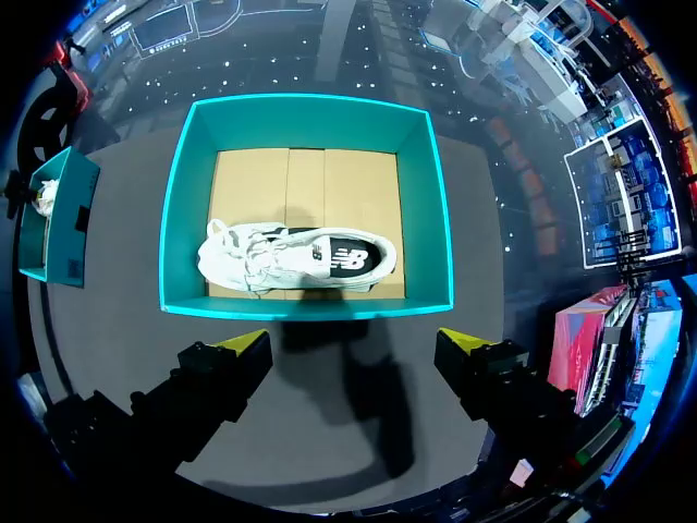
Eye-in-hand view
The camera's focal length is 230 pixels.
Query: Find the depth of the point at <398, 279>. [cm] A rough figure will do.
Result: Roughly 41 cm.
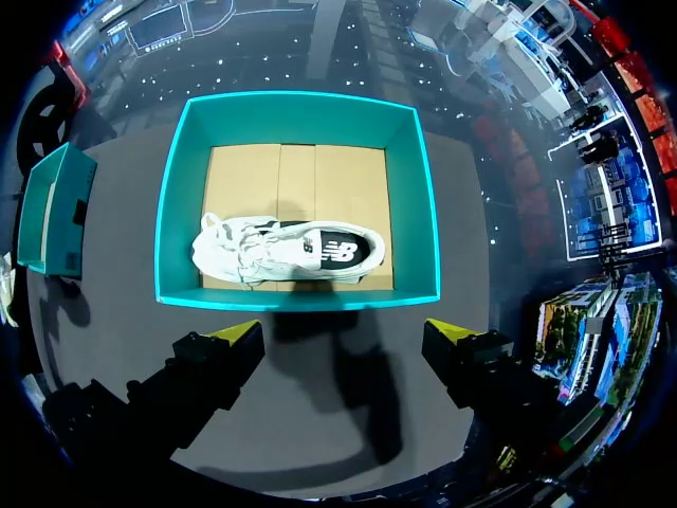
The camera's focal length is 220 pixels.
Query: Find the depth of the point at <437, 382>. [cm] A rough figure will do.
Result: Roughly 41 cm.
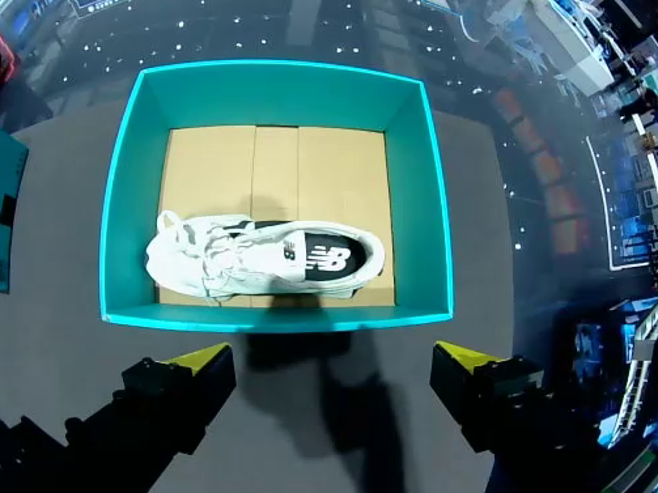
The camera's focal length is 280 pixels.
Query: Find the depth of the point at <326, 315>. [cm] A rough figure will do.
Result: Roughly 29 cm.
